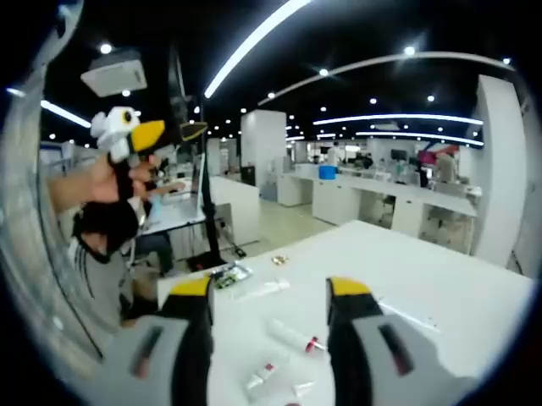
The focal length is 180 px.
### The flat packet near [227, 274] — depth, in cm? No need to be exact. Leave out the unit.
58

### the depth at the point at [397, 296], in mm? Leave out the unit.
389

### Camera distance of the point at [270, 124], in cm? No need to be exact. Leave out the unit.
450

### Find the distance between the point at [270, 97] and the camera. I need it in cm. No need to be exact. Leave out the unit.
363

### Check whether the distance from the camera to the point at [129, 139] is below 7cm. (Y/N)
N

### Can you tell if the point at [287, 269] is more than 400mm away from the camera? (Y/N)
Y

